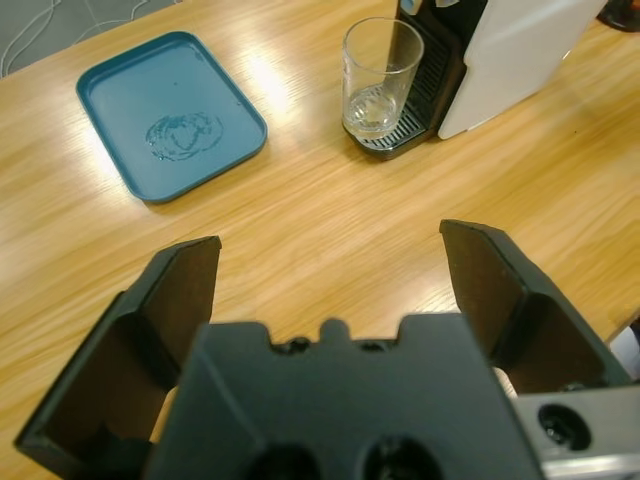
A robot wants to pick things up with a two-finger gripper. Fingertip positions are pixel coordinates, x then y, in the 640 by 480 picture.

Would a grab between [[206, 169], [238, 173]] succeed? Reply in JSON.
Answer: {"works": false, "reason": "off_balance"}

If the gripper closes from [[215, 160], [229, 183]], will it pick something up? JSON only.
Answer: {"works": true}

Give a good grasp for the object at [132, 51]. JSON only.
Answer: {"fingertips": [[219, 87], [238, 77]]}

